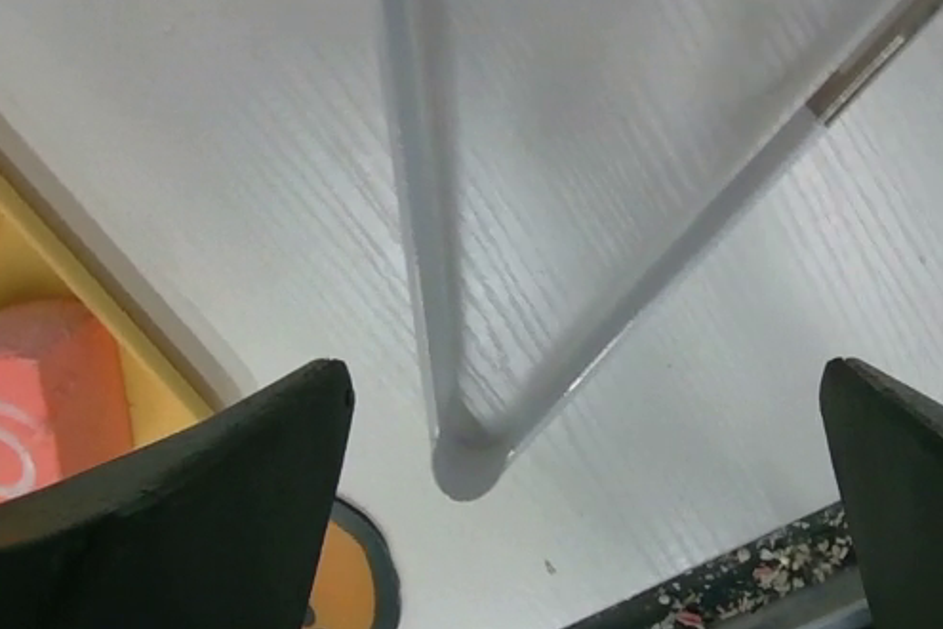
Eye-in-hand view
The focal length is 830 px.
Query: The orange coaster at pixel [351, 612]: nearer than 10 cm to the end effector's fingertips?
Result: nope
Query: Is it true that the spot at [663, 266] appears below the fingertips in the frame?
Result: nope
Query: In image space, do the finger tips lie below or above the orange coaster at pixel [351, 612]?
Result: above
